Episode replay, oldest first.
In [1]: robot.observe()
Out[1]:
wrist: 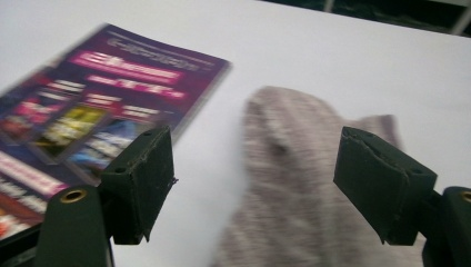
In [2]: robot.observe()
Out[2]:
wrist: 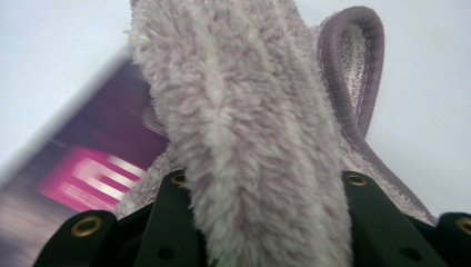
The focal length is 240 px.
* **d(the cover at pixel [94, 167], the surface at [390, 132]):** 153 millimetres
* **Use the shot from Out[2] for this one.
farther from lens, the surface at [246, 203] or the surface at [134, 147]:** the surface at [134, 147]
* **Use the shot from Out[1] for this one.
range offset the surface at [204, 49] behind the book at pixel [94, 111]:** 79 millimetres
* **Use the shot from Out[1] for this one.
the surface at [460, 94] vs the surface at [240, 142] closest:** the surface at [240, 142]
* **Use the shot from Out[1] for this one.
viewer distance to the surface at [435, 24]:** 1499 millimetres
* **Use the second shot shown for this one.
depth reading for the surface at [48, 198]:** 109 millimetres
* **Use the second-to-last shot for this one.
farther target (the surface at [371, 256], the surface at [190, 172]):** the surface at [190, 172]
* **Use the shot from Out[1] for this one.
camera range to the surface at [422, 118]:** 237 millimetres
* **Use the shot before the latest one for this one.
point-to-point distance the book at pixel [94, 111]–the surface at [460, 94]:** 380 millimetres
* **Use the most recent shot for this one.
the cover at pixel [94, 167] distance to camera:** 114 millimetres
